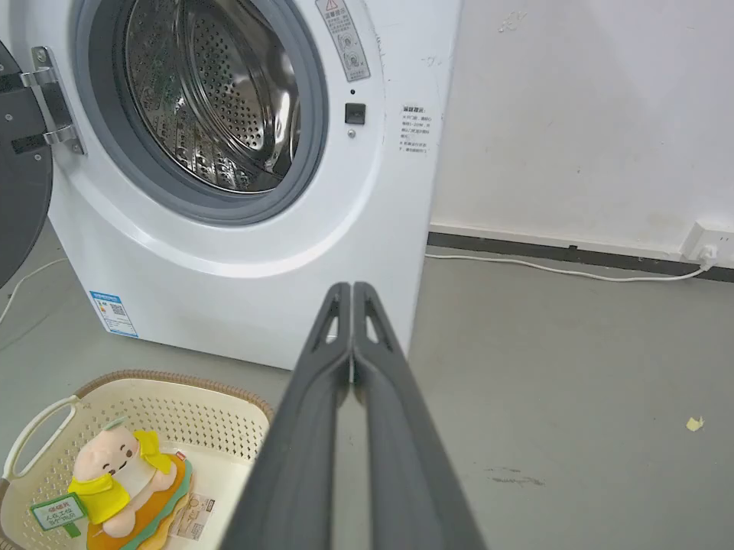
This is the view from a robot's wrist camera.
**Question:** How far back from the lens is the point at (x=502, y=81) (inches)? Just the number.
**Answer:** 31.9

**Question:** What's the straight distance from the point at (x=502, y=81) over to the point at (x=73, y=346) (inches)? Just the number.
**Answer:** 42.0

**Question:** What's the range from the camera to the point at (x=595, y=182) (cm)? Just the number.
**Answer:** 89.9

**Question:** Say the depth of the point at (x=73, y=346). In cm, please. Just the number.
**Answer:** 73.2

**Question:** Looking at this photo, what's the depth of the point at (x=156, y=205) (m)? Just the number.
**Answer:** 0.534

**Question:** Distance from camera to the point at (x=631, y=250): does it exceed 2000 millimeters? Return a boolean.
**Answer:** false

